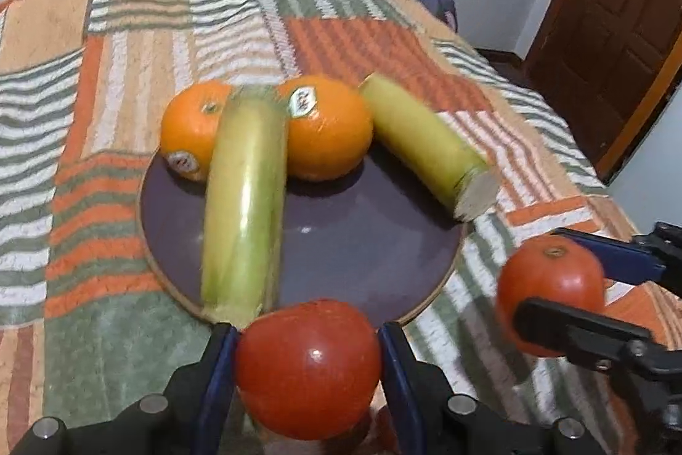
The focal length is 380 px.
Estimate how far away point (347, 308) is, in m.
0.113
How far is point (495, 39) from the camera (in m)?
1.727
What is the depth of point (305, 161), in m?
0.209
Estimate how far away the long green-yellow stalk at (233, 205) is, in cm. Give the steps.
Physical span ≈ 3.5 cm
Edge pixels: (206, 203), (284, 209)
Span in the image = sqrt((284 - 206)^2 + (209 - 203)^2) = 78 px
Depth = focal length * physical span / span in the image = 380 * 3.5 / 78 = 17.1 cm
